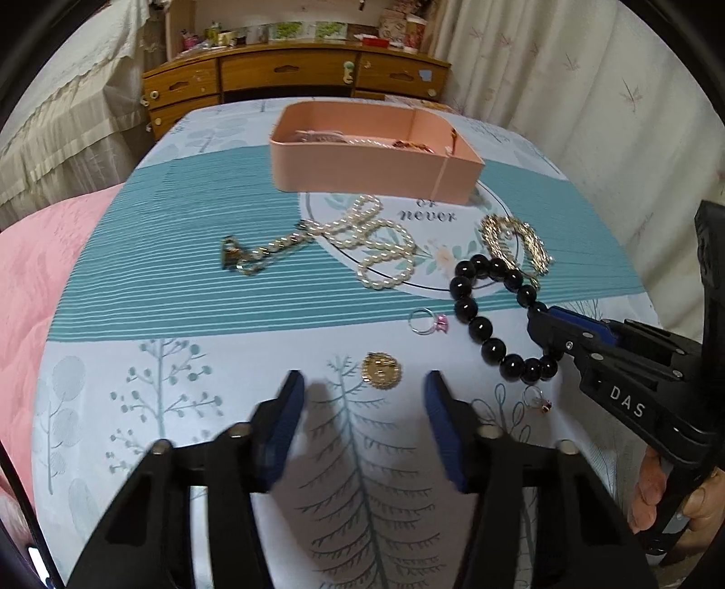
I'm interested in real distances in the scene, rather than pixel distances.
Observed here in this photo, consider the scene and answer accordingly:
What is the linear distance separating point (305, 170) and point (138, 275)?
151 mm

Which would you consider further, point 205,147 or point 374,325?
point 205,147

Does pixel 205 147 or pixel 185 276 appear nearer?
pixel 185 276

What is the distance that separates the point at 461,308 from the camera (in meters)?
0.161

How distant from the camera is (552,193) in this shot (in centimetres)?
30.2

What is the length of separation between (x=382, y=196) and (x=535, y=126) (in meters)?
0.610

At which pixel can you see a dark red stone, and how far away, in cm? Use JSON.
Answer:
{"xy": [537, 401], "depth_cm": 14.2}

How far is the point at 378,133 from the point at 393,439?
0.314 metres

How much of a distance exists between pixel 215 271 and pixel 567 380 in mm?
251

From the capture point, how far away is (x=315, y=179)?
0.205 m

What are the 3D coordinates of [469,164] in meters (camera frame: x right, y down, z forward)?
(0.089, -0.118, 0.196)

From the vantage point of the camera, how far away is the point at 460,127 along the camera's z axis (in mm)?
370

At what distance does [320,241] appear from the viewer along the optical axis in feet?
0.610

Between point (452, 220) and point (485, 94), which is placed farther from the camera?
point (485, 94)

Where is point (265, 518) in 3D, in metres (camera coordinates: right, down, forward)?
(-0.044, 0.097, 0.096)

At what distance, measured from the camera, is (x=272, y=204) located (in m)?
0.203

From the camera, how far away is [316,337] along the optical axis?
0.149 meters

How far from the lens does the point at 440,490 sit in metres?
0.112
